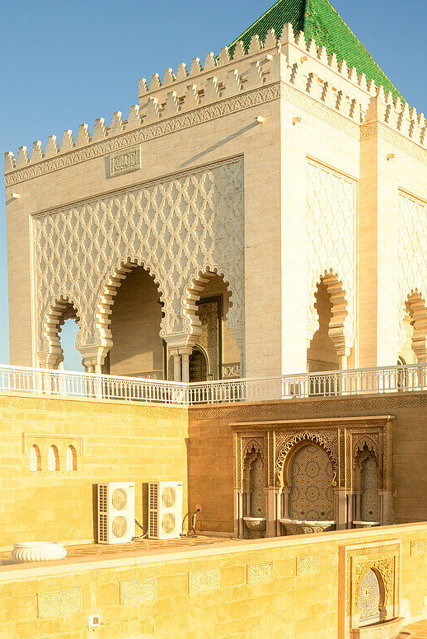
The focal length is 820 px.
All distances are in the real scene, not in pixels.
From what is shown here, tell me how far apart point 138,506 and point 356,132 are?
7.98 metres

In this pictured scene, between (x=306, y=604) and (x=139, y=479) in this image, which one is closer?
(x=306, y=604)

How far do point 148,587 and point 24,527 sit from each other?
5477 millimetres

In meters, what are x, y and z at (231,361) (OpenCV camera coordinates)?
(0.35, 0.84, 16.12)

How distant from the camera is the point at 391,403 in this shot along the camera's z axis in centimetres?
1068

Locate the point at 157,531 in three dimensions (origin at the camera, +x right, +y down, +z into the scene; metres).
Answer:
(-0.82, 3.09, 11.87)

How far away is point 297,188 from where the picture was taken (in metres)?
13.7

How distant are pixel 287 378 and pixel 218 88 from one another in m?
5.53

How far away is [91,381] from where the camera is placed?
40.2ft

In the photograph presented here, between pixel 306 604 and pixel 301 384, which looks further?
pixel 301 384

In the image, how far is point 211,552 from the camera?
5.82m

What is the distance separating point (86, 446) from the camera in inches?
446

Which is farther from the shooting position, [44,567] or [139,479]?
[139,479]

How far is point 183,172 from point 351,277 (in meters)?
3.61

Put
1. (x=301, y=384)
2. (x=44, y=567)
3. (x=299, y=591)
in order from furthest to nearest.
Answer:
(x=301, y=384) > (x=299, y=591) > (x=44, y=567)

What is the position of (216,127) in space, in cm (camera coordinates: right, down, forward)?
(5, -338, 1449)

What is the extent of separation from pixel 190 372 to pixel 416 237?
532cm

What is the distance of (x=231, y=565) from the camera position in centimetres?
602

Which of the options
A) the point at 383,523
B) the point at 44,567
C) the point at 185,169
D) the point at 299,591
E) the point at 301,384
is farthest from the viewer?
the point at 185,169

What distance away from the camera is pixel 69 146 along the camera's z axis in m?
17.1

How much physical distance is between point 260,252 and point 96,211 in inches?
176

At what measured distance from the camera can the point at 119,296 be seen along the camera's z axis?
18.5 metres

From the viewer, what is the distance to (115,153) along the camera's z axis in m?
16.2
